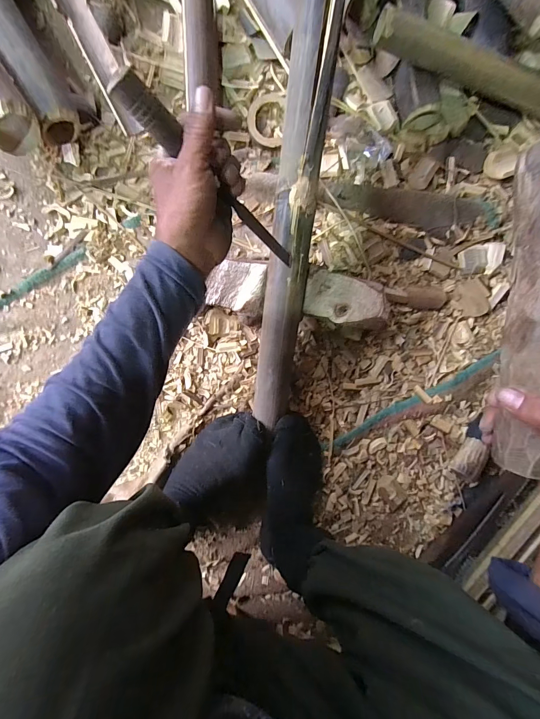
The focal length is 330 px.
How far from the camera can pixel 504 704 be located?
0.196 m

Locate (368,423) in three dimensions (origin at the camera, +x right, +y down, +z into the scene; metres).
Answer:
(0.164, 0.107, 0.553)

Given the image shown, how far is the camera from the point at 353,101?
1.676 ft

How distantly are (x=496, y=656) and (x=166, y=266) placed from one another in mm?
370

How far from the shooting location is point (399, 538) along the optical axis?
586 millimetres

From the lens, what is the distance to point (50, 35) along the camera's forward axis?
475 millimetres

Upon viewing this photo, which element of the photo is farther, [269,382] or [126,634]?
[269,382]

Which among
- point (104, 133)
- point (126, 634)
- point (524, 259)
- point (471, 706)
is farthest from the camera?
point (104, 133)

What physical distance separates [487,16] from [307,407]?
627mm

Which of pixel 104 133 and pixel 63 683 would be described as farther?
pixel 104 133

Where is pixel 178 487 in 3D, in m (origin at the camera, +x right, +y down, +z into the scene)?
(-0.128, 0.180, 0.467)

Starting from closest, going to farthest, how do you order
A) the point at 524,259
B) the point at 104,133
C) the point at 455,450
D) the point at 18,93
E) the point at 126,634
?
the point at 126,634
the point at 524,259
the point at 18,93
the point at 104,133
the point at 455,450

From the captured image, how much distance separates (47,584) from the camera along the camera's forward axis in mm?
129

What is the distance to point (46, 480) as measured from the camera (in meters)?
0.252

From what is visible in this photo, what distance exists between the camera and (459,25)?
1.628 ft

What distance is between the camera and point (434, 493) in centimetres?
58.3

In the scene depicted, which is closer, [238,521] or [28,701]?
[28,701]

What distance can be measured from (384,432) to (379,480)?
0.085 meters

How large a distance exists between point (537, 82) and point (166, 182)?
541 mm

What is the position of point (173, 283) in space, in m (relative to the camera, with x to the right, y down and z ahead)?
(-0.085, -0.066, 0.291)

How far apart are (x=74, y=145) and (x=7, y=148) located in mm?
96

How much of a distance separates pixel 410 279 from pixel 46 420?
53.3 cm

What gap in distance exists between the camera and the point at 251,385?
53.4 centimetres
